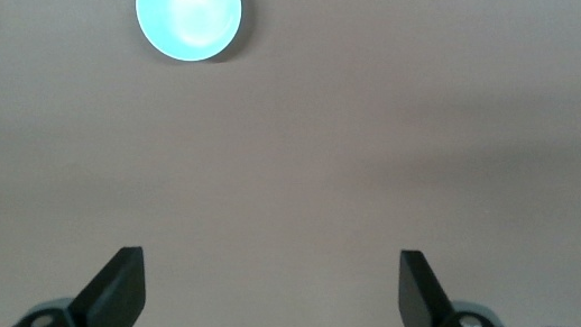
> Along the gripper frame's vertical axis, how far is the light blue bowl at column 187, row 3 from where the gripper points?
Up 13.6 centimeters.
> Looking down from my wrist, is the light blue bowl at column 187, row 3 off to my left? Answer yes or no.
Yes.
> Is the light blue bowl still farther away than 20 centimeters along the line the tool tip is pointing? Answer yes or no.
Yes.
